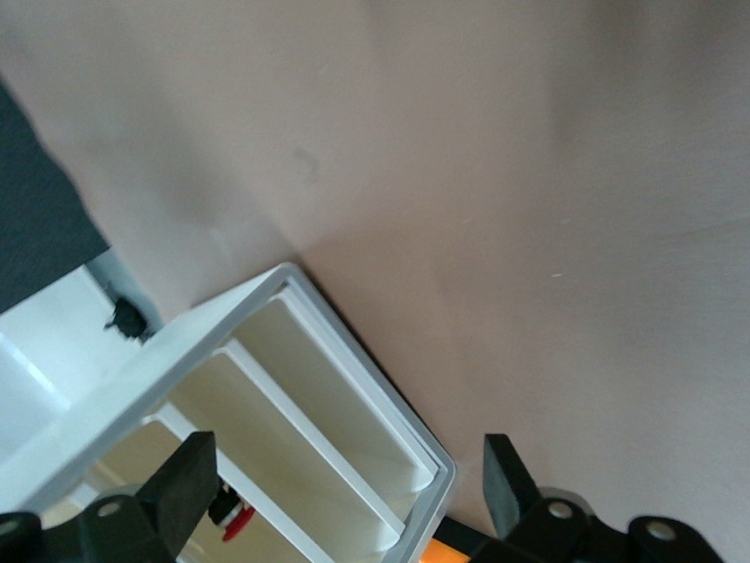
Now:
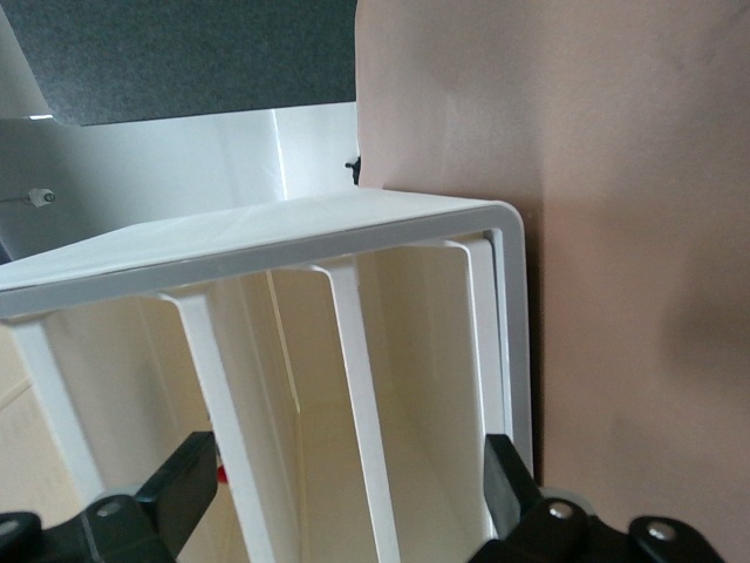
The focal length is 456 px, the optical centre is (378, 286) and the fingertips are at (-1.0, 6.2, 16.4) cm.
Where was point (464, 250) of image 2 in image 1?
[280, 298]
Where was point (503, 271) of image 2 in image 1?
[308, 298]
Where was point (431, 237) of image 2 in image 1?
[259, 303]
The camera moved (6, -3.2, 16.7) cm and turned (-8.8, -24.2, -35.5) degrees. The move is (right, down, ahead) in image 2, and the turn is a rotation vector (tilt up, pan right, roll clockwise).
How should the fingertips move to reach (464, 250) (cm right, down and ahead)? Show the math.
Same point in image 1: (280, 298)
Lens distortion: small
With the camera's turn undone = (280, 298) rotated by (8.8, 24.2, 35.5) degrees = (497, 230)
Parallax in x = 497 - 464 = 33 px
Pixels from centre = 497 - 378 = 119 px
Depth = (focal length · move right - pixels from centre · move ahead) / parallax = (456 · 6 - 119 · 16.7) / 33 = (2736 - 1987.3) / 33 = 748.7 / 33 = 22.7 cm
Right of the camera = (x - centre x) · depth / focal length = (464 - 378) · 22.7 / 456 = 4.3 cm
Down from the camera = (y - centre y) · depth / focal length = (250 - 286) · 22.7 / 456 = -1.8 cm
From the fingertips = (right, down, depth) - fingertips = (4.3, -1.8, 22.7) - (-1.0, 6.2, 16.4) = (5.3, -8.0, 6.3) cm
Would closing now pinch that exact spot? no
